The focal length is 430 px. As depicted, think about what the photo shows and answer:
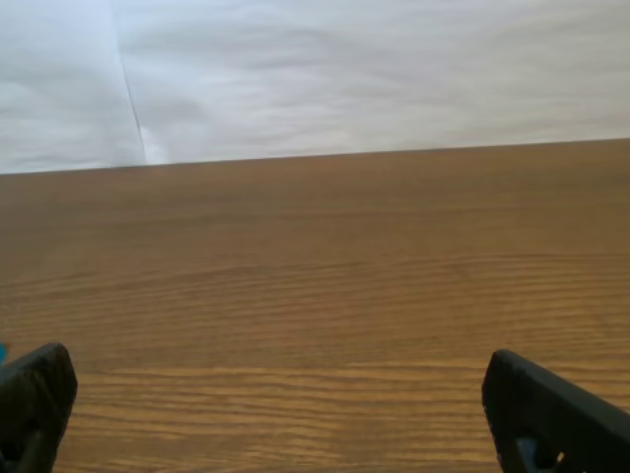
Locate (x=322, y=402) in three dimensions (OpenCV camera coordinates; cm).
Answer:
(0.4, 11.0, 28.4)

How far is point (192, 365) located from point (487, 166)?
1.492 feet

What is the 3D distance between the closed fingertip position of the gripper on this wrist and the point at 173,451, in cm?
20.3

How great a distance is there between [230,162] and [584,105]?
0.489m

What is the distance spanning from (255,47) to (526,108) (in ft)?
1.222

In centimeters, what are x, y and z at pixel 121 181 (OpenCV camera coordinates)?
(-27.1, -7.6, 57.9)

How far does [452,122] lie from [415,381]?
42.2 cm

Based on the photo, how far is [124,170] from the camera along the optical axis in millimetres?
613

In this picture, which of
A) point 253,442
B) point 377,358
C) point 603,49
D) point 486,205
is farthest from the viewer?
point 603,49

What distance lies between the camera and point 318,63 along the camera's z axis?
0.559 m

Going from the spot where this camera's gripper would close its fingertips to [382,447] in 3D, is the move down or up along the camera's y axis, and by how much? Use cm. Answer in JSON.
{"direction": "down", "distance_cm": 9.6}

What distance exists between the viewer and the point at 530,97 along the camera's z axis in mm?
595

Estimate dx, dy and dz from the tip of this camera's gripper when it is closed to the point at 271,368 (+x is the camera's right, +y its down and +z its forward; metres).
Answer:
(-0.024, 0.065, 0.211)

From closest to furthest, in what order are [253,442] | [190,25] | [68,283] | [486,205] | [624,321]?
[253,442] → [624,321] → [68,283] → [486,205] → [190,25]

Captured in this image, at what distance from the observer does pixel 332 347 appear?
0.324 m

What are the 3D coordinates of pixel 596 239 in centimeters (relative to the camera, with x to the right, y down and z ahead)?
(27.0, 0.3, 43.4)

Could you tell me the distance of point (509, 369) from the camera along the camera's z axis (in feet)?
0.297

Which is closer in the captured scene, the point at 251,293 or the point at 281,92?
the point at 251,293

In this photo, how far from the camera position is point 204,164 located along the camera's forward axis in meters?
0.615

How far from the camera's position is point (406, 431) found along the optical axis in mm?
267

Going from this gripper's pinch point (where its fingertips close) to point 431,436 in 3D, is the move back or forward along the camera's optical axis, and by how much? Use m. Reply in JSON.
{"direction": "forward", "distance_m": 0.166}

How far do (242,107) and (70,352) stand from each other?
389 millimetres

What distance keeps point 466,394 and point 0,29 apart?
66.6 centimetres

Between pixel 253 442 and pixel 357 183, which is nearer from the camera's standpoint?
pixel 253 442

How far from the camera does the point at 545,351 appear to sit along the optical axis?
12.55 inches

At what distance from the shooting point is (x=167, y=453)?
253mm
